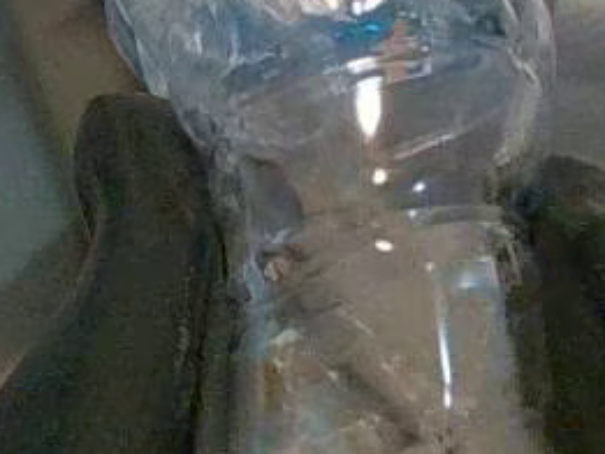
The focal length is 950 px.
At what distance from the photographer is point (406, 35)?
0.087 m

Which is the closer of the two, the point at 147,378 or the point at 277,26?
the point at 147,378

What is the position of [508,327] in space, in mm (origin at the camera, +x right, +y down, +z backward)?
(18, 9, -85)

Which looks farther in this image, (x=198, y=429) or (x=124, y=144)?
(x=124, y=144)

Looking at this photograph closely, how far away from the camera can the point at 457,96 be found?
88 mm

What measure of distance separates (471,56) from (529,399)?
0.103 feet

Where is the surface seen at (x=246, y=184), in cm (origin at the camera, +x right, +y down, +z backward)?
(-0.5, -0.4, -8.8)

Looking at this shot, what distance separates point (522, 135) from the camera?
9.1 cm

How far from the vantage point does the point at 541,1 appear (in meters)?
0.097

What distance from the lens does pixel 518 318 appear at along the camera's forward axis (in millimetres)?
86

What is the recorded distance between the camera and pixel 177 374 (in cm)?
6.5

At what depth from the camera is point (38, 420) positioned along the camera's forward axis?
0.205ft

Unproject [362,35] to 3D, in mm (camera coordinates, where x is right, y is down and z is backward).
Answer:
(6, -18, -87)

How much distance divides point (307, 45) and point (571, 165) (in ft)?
0.094

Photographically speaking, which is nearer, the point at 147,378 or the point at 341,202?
the point at 147,378

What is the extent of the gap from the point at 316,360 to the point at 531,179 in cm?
2.7

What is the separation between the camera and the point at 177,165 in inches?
3.42

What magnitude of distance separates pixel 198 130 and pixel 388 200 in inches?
0.79

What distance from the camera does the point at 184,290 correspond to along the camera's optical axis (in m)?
0.072
